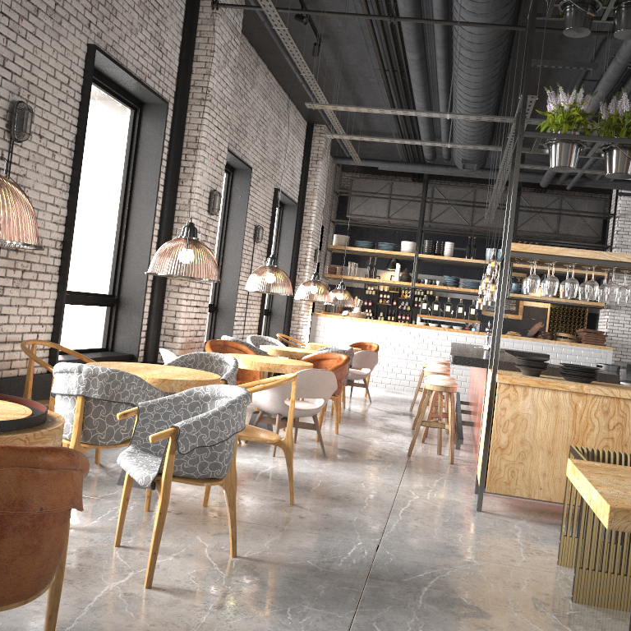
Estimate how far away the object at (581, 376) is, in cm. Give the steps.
Edge pixels: (560, 375), (597, 377)
Real size ~ 28.4 cm
Apparent size = sqrt((597 - 560)**2 + (377 - 375)**2) = 37 px
Focal length ~ 730 px
Depth = focal length * real size / apparent size = 730 * 28.4 / 37 = 560.3 cm
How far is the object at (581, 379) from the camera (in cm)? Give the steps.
Edge pixels: (564, 378), (596, 379)
Real size ~ 25.0 cm
Apparent size = sqrt((596 - 564)**2 + (379 - 378)**2) = 32 px
Depth = focal length * real size / apparent size = 730 * 25.0 / 32 = 570.3 cm
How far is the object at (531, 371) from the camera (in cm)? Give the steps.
Edge pixels: (516, 366), (547, 366)
Real size ~ 23.9 cm
Apparent size = 547 - 516 = 31 px
Depth = focal length * real size / apparent size = 730 * 23.9 / 31 = 562.8 cm
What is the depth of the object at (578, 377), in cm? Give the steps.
Edge pixels: (560, 375), (597, 377)
Real size ~ 28.4 cm
Apparent size = sqrt((597 - 560)**2 + (377 - 375)**2) = 37 px
Depth = focal length * real size / apparent size = 730 * 28.4 / 37 = 560.3 cm
